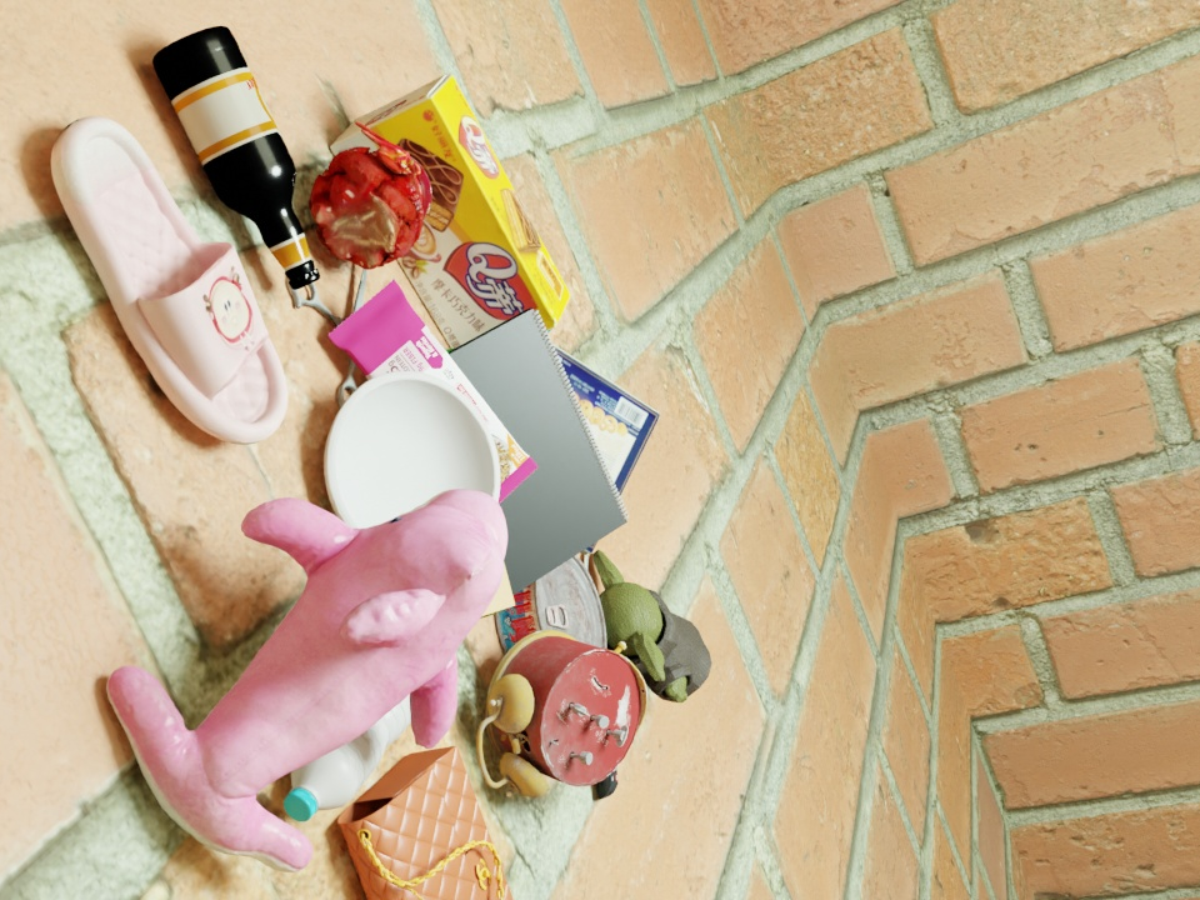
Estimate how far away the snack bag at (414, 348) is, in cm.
91.1
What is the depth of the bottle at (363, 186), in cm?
91.5
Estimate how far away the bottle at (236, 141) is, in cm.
80.9
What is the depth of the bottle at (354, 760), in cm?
74.3
